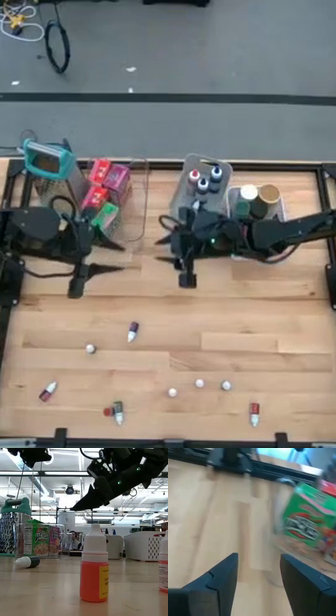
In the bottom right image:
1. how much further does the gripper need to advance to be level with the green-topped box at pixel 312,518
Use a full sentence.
The gripper's remaining advance to be level with the green-topped box at pixel 312,518 is 12.5 centimeters.
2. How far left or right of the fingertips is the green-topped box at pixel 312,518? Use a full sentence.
The sideways correction needed to align the end effector with the green-topped box at pixel 312,518 is 8.6 centimeters to the right.
